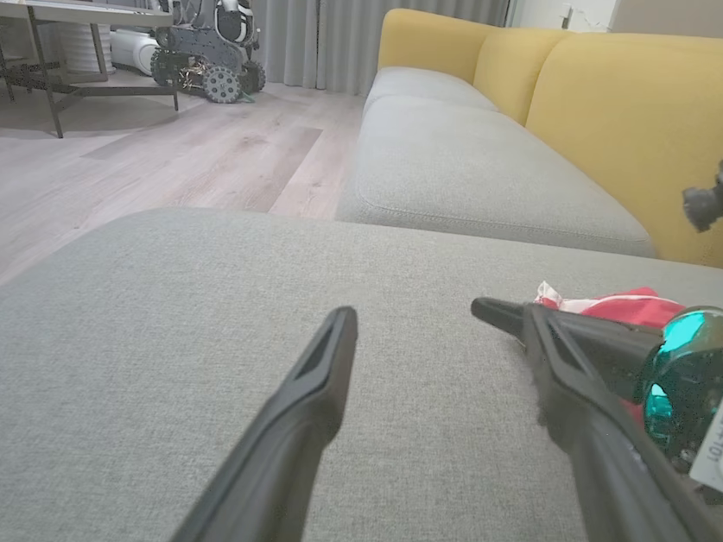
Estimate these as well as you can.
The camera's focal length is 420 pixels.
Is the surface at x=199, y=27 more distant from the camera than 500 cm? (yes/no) No.
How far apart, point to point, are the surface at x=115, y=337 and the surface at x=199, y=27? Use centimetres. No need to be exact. 304 cm.
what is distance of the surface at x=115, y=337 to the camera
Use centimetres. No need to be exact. 31 cm.
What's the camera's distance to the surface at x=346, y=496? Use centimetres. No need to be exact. 21 cm.
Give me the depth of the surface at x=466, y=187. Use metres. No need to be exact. 0.71 m.
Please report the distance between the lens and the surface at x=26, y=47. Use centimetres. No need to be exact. 232 cm.
